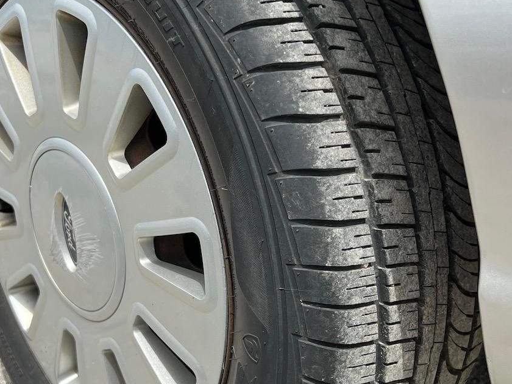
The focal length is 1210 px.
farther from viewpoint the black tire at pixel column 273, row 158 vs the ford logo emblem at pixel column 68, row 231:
ford logo emblem
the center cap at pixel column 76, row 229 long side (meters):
0.165
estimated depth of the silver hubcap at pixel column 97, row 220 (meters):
1.053
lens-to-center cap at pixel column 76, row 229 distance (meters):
1.087
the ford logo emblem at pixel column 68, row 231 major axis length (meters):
0.061
